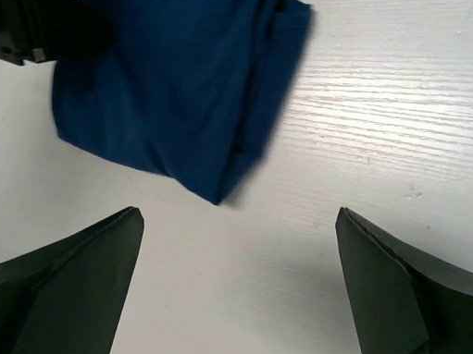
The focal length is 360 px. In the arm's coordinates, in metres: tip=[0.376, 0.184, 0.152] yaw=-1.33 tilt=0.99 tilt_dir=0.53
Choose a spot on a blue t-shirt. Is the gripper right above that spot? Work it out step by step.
Blue t-shirt: pixel (170, 79)
Spot straight below the gripper: (316, 206)
Gap right in the picture ≈ -0.122 m
Gap up in the picture ≈ 0.107 m
Picture right, in the arm's axes = (cos(yaw), sin(yaw)) = (cos(-1.33), sin(-1.33)) = (0.238, -0.971)
Picture up, in the arm's axes = (-sin(yaw), cos(yaw)) = (0.971, 0.238)
Move = gap right × picture right + gap up × picture up = -0.122 × (0.238, -0.971) + 0.107 × (0.971, 0.238) = (0.075, 0.144) m
New position = tip + move = (0.376, 0.184) + (0.075, 0.144) = (0.451, 0.328) m
Distance to move = √(0.075² + 0.144²) = 0.162 m
Lined up (within 0.02 m)? 0.162 ≥ 0.02, so no
